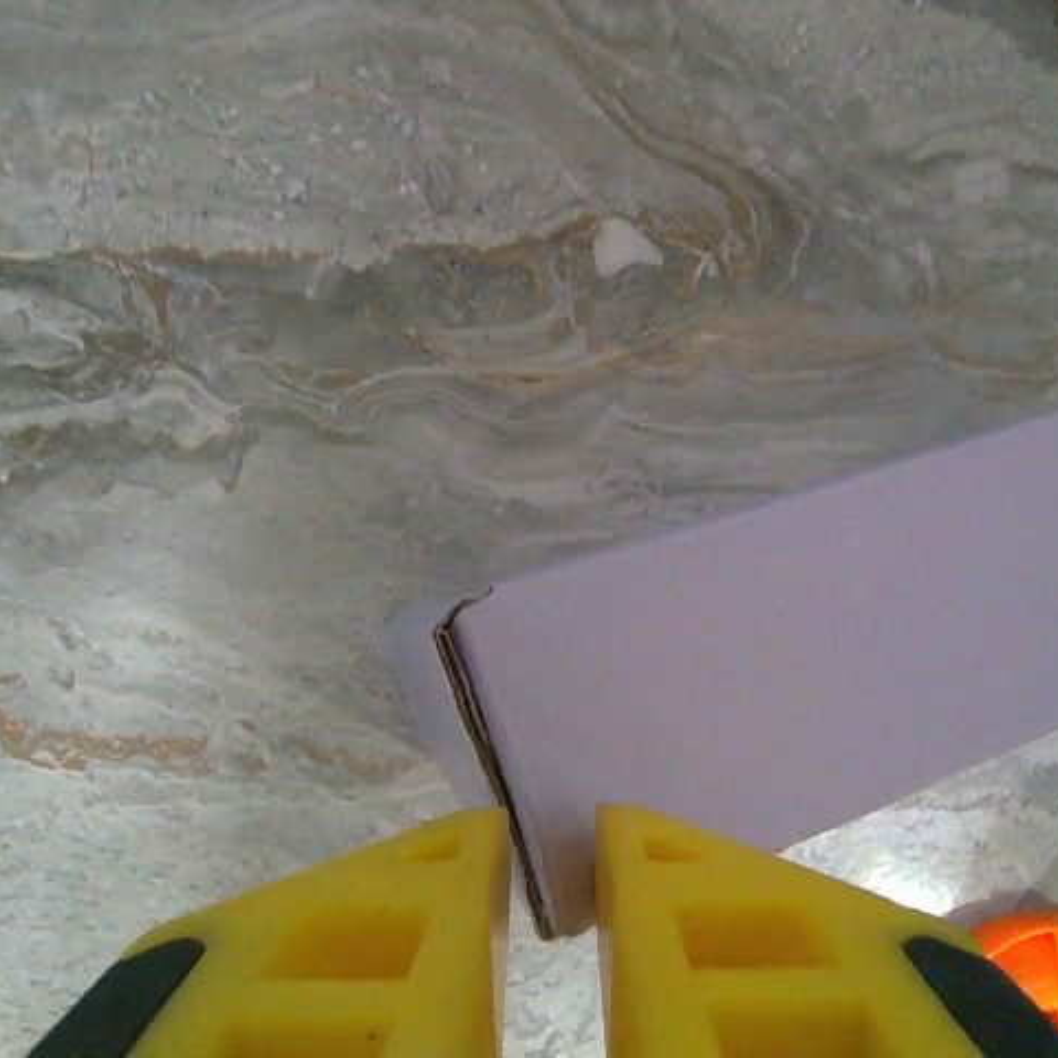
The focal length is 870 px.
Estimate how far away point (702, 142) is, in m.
0.271
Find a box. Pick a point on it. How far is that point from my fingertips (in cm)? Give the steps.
Where the fingertips would meet: at (547, 855), depth ~ 9.3 cm
Box: at (781, 666), depth ~ 10.9 cm
Ahead = object depth - fingertip depth = 10.9 - 9.3 = 1.6 cm
Right of the fingertips ~ 3.0 cm
Down from the fingertips ~ -1.8 cm
Total distance = sqrt(ahead**2 + right**2 + down**2) = sqrt(1.6**2 + 3.0**2 + (-1.8)**2) = 3.8 cm
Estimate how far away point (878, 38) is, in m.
0.289
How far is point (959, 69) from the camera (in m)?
0.295
